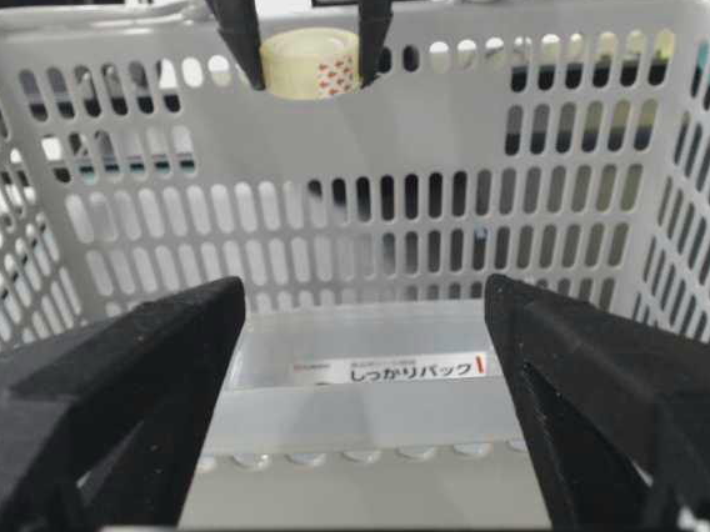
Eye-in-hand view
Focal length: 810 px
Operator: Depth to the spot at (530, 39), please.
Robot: 15.4 in
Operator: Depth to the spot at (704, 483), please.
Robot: 3.1 in
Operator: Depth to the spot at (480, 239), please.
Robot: 17.5 in
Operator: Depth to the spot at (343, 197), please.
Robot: 16.9 in
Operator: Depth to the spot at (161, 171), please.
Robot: 16.7 in
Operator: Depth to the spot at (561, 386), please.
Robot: 4.5 in
